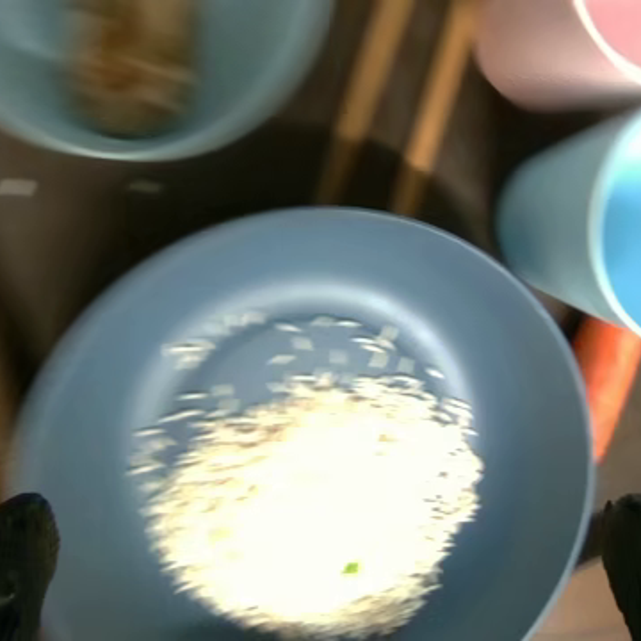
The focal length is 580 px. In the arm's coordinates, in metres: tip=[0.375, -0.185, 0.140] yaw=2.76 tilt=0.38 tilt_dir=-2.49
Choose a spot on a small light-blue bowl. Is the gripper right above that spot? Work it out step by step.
Small light-blue bowl: at (214, 63)
Spot straight below the gripper: (259, 359)
Error right in the picture ≈ -0.016 m
Error up in the picture ≈ 0.108 m
Picture right, in the arm's axes = (cos(yaw), sin(yaw)) = (cos(2.76), sin(2.76)) = (-0.928, 0.372)
Picture up, in the arm's axes = (-sin(yaw), cos(yaw)) = (-0.372, -0.928)
Move = error right × picture right + error up × picture up = -0.016 × (-0.928, 0.372) + 0.108 × (-0.372, -0.928) = (-0.025, -0.106) m
Goal = tip + move = (0.375, -0.185) + (-0.025, -0.106) = (0.350, -0.291) m
Length of the move = √((-0.025)² + (-0.106)²) = 0.109 m
Lined up (within 0.02 m)? 0.109 ≥ 0.02, so no
